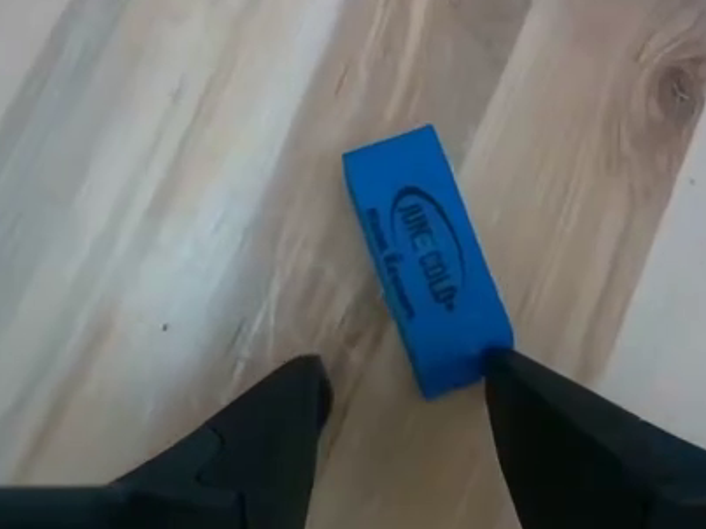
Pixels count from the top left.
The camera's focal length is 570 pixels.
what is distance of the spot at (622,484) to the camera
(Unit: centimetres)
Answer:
Roughly 6.2 cm from the viewpoint.
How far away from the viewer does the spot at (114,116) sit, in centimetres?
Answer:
Estimated at 11.2 cm.
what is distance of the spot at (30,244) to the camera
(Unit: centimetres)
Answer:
10.7 cm from the camera.
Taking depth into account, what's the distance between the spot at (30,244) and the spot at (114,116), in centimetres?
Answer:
Straight line: 3.0 cm.
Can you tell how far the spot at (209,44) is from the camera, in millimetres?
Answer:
It's roughly 116 mm from the lens.
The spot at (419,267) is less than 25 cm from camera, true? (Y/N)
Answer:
Y.
